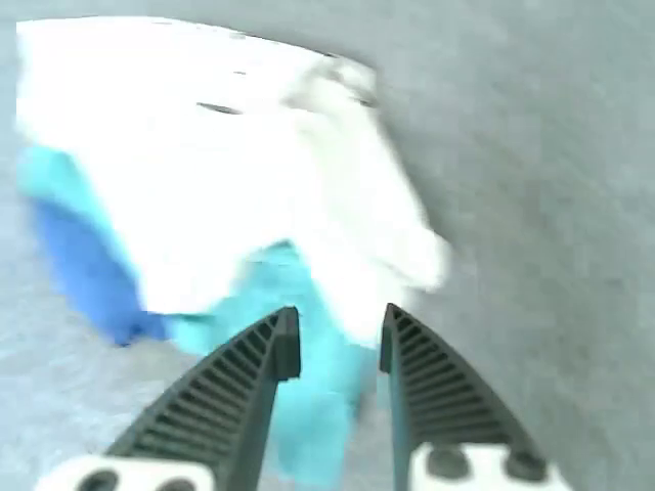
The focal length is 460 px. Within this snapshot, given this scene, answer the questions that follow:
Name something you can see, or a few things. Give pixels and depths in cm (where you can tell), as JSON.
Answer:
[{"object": "teal shirt", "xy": [308, 410], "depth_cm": 24.0}, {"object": "white shirt", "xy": [236, 153]}, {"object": "blue shirt", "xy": [83, 277], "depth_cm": 25.1}]

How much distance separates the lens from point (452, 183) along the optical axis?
0.910ft

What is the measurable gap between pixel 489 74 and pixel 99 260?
9.73 inches

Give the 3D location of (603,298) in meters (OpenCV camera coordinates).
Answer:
(0.162, 0.030, 0.270)

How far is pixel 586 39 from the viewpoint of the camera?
276 mm

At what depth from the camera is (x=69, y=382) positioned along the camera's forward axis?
0.28 meters

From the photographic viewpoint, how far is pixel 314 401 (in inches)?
9.46

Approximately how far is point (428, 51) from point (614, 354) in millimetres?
209

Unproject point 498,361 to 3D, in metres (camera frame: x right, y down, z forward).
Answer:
(0.101, 0.067, 0.271)

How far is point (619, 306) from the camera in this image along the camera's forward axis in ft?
0.89

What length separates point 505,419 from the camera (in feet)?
0.29

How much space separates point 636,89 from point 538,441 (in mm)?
215

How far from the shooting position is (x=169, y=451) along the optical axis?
81 millimetres

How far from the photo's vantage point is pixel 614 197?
0.27 meters

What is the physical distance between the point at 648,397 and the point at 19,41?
0.44 metres
